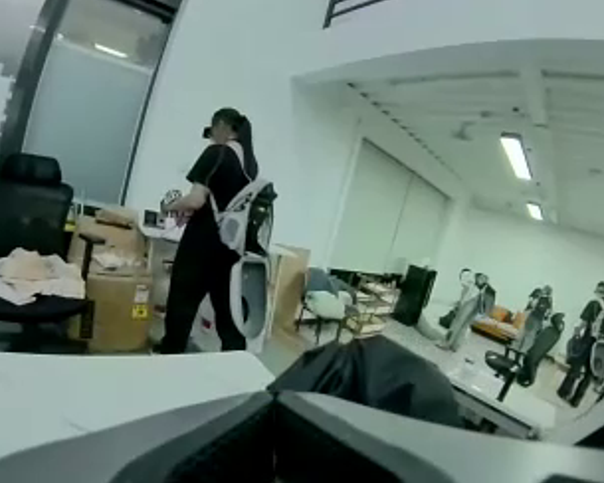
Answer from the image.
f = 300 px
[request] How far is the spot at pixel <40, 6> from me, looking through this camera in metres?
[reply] Its depth is about 1.42 m.
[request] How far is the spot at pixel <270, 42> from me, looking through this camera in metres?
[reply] Its depth is about 2.47 m.
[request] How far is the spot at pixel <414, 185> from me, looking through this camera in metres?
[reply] Its depth is about 4.81 m.
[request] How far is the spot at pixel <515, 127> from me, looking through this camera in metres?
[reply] Its depth is about 2.64 m.
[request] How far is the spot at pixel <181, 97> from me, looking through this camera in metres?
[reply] Its depth is about 2.15 m.
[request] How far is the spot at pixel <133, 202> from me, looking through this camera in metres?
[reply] Its depth is about 2.14 m.
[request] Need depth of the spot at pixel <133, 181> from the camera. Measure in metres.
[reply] Depth: 2.15 m.
